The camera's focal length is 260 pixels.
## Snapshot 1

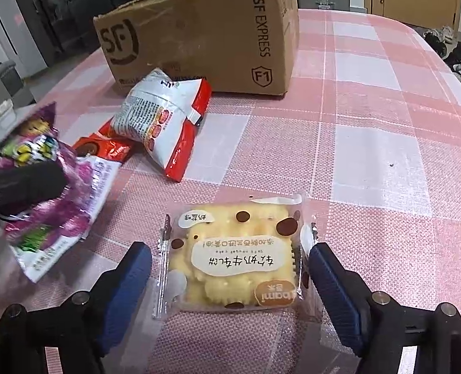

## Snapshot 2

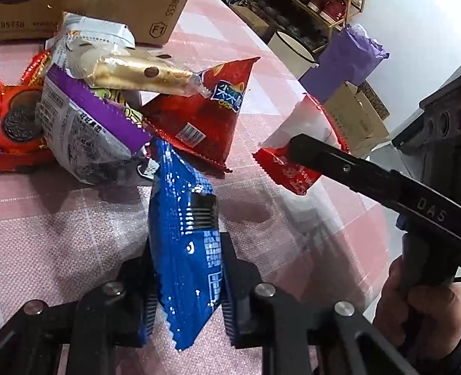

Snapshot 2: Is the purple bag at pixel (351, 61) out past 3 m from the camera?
No
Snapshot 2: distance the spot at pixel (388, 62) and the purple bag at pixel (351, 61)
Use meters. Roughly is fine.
0.36 m
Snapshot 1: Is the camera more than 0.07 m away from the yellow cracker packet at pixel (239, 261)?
Yes
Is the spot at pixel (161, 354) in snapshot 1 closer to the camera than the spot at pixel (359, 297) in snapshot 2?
Yes
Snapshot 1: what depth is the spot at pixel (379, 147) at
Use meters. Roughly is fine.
0.17 m
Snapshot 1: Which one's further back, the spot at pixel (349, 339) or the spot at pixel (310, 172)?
The spot at pixel (310, 172)
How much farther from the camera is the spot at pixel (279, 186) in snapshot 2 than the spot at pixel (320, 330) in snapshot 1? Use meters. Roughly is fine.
0.14 m
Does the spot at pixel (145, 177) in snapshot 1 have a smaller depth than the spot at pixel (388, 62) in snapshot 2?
Yes
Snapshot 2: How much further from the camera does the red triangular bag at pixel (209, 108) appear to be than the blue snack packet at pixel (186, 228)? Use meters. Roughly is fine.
0.08 m
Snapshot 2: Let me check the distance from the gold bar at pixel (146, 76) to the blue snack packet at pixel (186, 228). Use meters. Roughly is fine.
0.09 m
